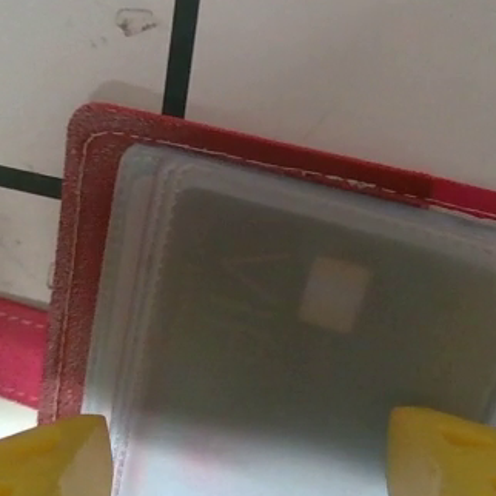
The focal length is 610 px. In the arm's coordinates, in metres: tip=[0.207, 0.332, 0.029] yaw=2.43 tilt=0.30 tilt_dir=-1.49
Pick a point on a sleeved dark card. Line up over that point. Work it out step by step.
Sleeved dark card: pixel (358, 307)
Going straight down, the gripper lands at: (259, 409)
Gap right in the picture ≈ 0.016 m
Gap up in the picture ≈ 0.020 m
Picture right, in the arm's axes = (cos(yaw), sin(yaw)) = (cos(2.43), sin(2.43)) = (-0.757, 0.653)
Picture up, in the arm's axes = (-sin(yaw), cos(yaw)) = (-0.653, -0.757)
Move = gap right · picture right + gap up · picture up = 0.016 · (-0.757, 0.653) + 0.020 · (-0.653, -0.757) = (-0.025, -0.005) m
Target = tip + move = (0.207, 0.332) + (-0.025, -0.005) = (0.182, 0.327) m
Distance to move = √((-0.025)² + (-0.005)²) = 0.025 m
Lined up already (within 0.02 m)? 0.025 ≥ 0.02, so no
